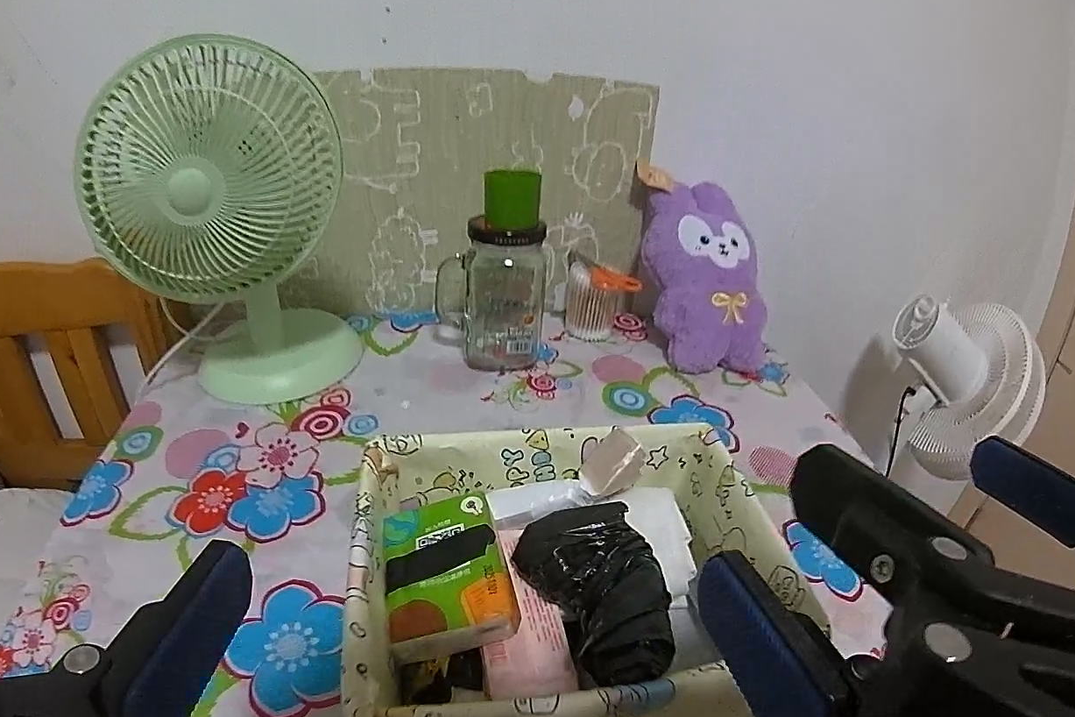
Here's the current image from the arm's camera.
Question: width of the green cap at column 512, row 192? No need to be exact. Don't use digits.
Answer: two inches

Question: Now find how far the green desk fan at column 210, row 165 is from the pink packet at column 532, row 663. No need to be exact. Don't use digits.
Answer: fourteen inches

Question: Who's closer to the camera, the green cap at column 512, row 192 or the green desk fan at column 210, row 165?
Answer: the green desk fan

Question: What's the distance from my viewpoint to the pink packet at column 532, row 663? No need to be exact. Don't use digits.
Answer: eight inches

